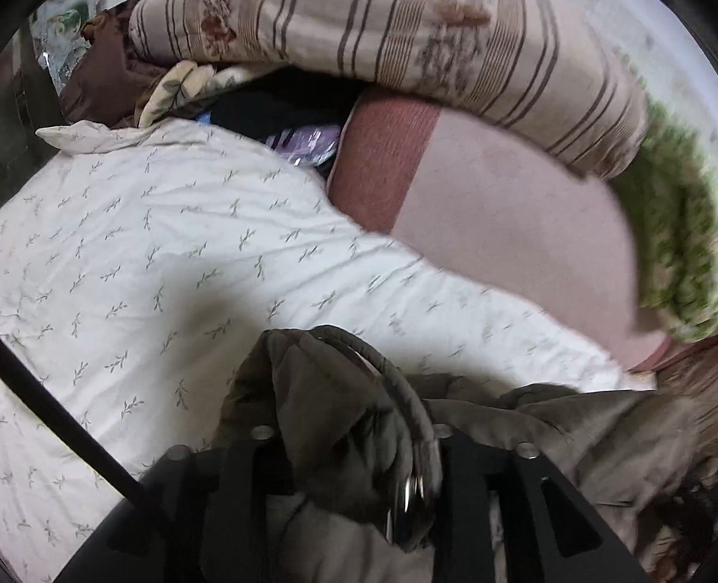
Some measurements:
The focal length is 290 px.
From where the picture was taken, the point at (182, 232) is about 25.0 centimeters away.
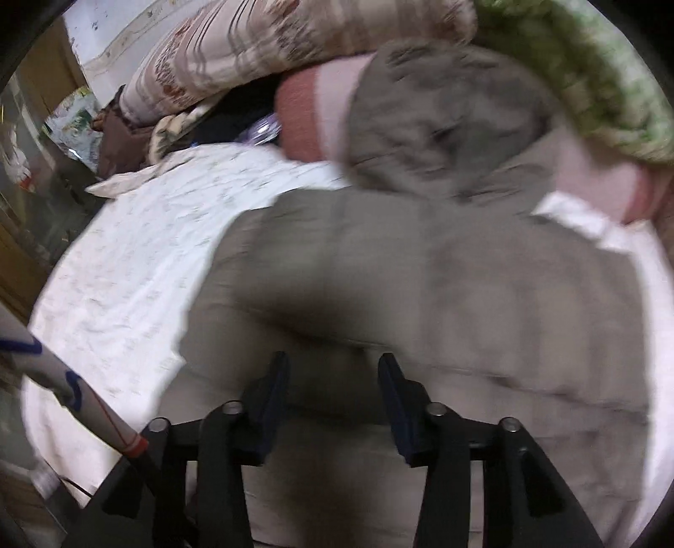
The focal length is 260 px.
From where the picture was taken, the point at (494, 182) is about 23.0 centimeters away.
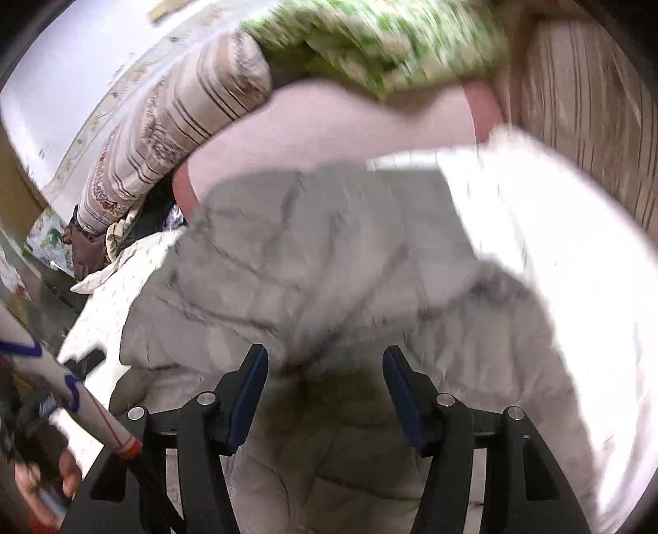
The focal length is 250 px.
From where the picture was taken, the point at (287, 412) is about 17.3 centimeters away.
